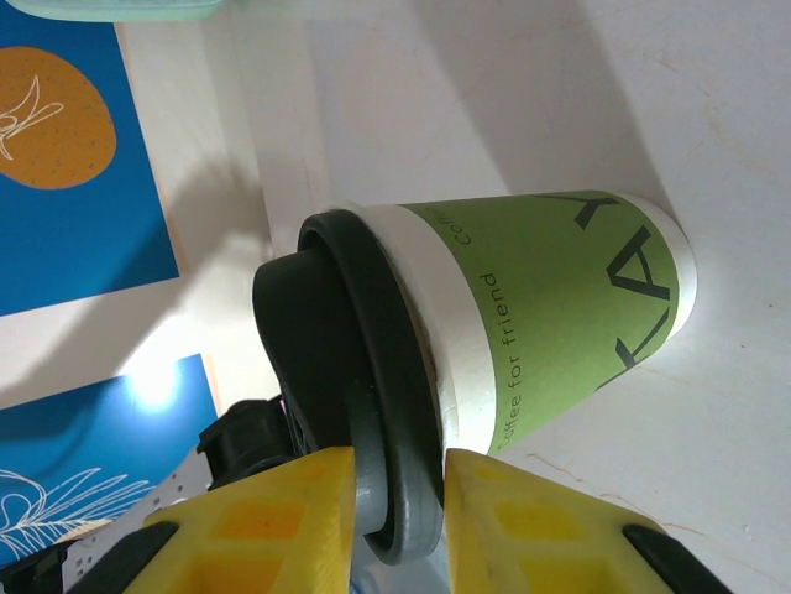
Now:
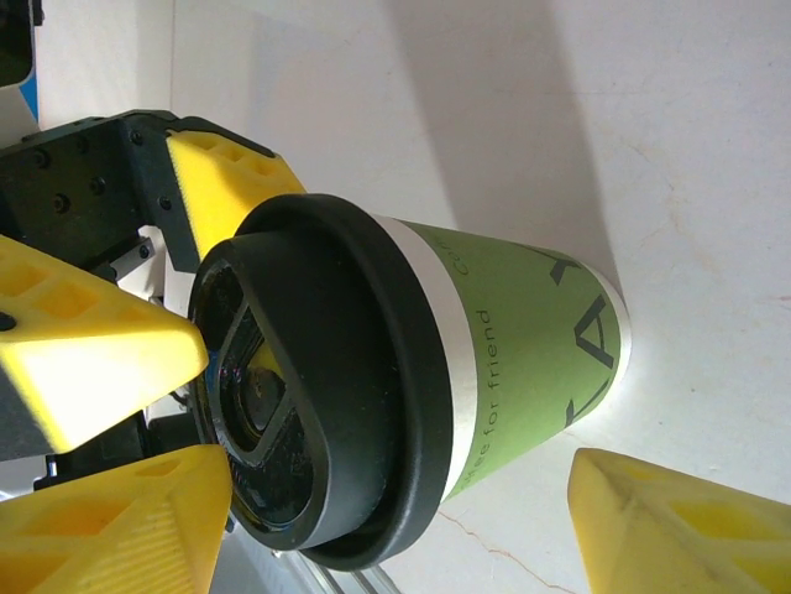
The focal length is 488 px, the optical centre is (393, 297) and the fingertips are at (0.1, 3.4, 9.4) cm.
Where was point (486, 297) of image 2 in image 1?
[492, 260]
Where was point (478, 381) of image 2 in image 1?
[490, 341]
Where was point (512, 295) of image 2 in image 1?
[524, 252]
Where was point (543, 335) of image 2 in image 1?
[565, 284]
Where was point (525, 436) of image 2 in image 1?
[568, 382]
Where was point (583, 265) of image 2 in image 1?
[626, 199]
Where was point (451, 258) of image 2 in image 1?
[453, 230]
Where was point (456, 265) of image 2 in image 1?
[458, 237]
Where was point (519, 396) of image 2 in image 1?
[545, 347]
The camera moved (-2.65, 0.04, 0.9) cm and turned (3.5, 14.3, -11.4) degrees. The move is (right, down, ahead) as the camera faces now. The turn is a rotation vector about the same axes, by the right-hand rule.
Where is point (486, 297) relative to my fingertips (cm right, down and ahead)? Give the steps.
Match in image 1: (492, 260)
Lens distortion: small
Without the rotation = (492, 260) rotated by (-3.5, -14.3, 11.4) degrees = (372, 298)
Parallax in x = 372 − 486 = -114 px
Pixels from centre = 372 − 393 = -21 px
Depth = (focal length × move right − pixels from centre × move ahead) / parallax = (488 × (-2.65) − (-21) × 0.9) / (-114) = (-1293.2 − (-18.9)) / (-114) = -1274.3 / (-114) = 11.2 cm
Right of the camera = (x − centre x) × depth / focal length = (486 − 393) × 11.2 / 488 = 2.1 cm
Down from the camera = (y − centre y) × depth / focal length = (297 − 297) × 11.2 / 488 = 0.0 cm
From the fingertips = (right, down, depth) − fingertips = (2.1, 0.0, 11.2) − (0.1, 3.4, 9.4) = (2.0, -3.4, 1.8) cm
If I closed now, would that point be between the fingertips? no
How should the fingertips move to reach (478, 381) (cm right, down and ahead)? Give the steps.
Match in image 1: (490, 341)
Lens distortion: small
Without the rotation = (490, 341) rotated by (-3.5, -14.3, 11.4) degrees = (355, 376)
Parallax in x = 355 − 478 = -123 px
Pixels from centre = 355 − 393 = -38 px
Depth = (focal length × move right − pixels from centre × move ahead) / parallax = (488 × (-2.65) − (-38) × 0.9) / (-123) = (-1293.2 − (-34.2)) / (-123) = -1259 / (-123) = 10.2 cm
Right of the camera = (x − centre x) × depth / focal length = (478 − 393) × 10.2 / 488 = 1.8 cm
Down from the camera = (y − centre y) × depth / focal length = (381 − 297) × 10.2 / 488 = 1.8 cm
From the fingertips = (right, down, depth) − fingertips = (1.8, 1.8, 10.2) − (0.1, 3.4, 9.4) = (1.7, -1.6, 0.8) cm
If I closed now, would that point be between the fingertips? maybe
